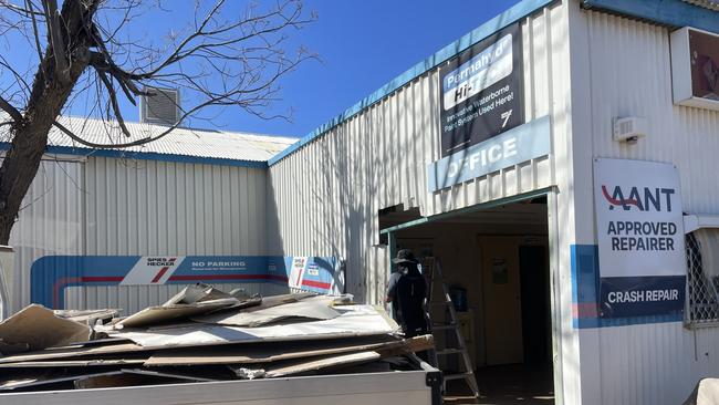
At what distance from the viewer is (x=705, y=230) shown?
5.76 meters

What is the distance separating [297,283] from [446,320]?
10.1ft

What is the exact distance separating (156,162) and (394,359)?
415 inches

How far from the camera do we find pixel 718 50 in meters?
6.06

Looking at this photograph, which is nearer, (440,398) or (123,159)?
(440,398)

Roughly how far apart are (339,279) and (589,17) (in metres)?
5.69

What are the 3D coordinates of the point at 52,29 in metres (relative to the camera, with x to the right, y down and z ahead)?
(-3.19, -1.80, 6.26)

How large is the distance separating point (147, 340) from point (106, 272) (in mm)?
9953

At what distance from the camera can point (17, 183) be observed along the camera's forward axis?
6520mm

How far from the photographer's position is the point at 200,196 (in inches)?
499

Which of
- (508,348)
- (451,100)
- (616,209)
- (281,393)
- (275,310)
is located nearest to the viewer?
(281,393)

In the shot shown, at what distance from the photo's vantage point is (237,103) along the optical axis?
8.34 meters

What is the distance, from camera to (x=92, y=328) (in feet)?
10.3

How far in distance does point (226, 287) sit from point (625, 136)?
945 centimetres

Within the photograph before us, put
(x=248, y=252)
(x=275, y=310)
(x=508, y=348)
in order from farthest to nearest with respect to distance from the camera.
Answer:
1. (x=248, y=252)
2. (x=508, y=348)
3. (x=275, y=310)

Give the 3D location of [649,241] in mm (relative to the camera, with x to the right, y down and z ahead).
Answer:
(2599, 352, 5395)

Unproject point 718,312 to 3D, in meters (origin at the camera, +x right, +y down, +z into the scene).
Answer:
(3.46, 1.06, 5.81)

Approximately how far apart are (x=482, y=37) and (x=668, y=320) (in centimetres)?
327

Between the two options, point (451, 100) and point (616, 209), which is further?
point (451, 100)

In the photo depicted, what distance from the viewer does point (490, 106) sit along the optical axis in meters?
6.16

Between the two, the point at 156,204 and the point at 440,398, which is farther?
the point at 156,204

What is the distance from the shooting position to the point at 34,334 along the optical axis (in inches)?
109

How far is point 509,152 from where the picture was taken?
584 cm
